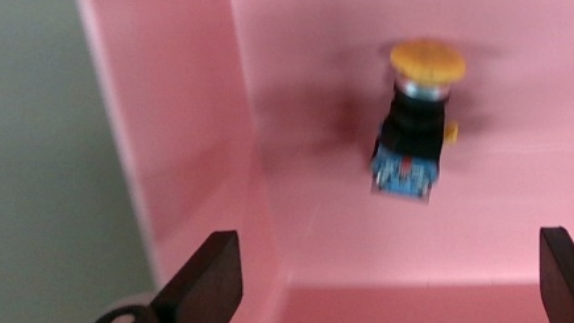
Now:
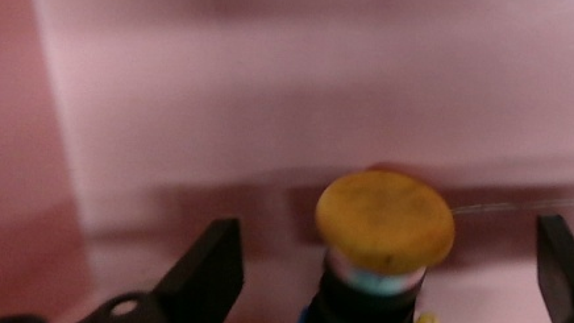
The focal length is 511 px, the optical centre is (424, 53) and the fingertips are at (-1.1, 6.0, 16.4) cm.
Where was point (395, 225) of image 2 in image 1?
[433, 66]
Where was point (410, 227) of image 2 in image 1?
[442, 63]
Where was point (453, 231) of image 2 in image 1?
[465, 69]
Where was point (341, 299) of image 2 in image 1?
[406, 103]
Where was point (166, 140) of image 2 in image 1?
[298, 31]
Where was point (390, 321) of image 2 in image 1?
[432, 116]
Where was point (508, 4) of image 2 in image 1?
out of view
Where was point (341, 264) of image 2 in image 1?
[405, 85]
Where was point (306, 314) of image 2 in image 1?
[382, 124]
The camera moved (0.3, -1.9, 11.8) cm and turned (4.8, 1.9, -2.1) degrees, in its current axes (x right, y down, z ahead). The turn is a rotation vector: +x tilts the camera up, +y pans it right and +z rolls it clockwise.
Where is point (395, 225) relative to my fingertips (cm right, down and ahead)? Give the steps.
Same point in image 1: (433, 66)
Lens distortion: small
Without the rotation = (433, 66) rotated by (-4.8, -1.9, 2.1) degrees = (415, 109)
Shift in y = 109 - 225 = -116 px
Pixels from centre = 109 - 53 = 56 px
Depth = (focal length * move down - pixels from centre * move ahead) / shift = (511 * (-1.9) - 56 * 11.8) / (-116) = (-970.9 - 660.8) / (-116) = -1631.7 / (-116) = 14.1 cm
Right of the camera = (x - centre x) * depth / focal length = (395 - 424) * 14.1 / 511 = -0.8 cm
Down from the camera = (y - centre y) * depth / focal length = (225 - 53) * 14.1 / 511 = 4.7 cm
Offset = (right, down, depth) - fingertips = (-0.8, 4.7, 14.1) - (-1.1, 6.0, 16.4) = (0.3, -1.3, -2.3) cm
Between the fingers? maybe
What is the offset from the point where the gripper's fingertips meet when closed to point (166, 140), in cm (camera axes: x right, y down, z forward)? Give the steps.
Same point in image 1: (298, 31)
Lens distortion: small
Without the rotation = (298, 31) rotated by (-4.8, -1.9, 2.1) degrees = (280, 69)
Shift in x = 280 - 166 = 114 px
Pixels from centre = 280 - 424 = -144 px
Depth = (focal length * move right - pixels from centre * move ahead) / shift = (511 * 0.3 - (-144) * 11.8) / 114 = (153.3 - (-1699.2)) / 114 = 1852.5 / 114 = 16.2 cm
Right of the camera = (x - centre x) * depth / focal length = (166 - 424) * 16.2 / 511 = -8.2 cm
Down from the camera = (y - centre y) * depth / focal length = (140 - 53) * 16.2 / 511 = 2.8 cm
Offset = (right, down, depth) - fingertips = (-8.2, 2.8, 16.2) - (-1.1, 6.0, 16.4) = (-7.1, -3.2, -0.2) cm
Between the fingers? no
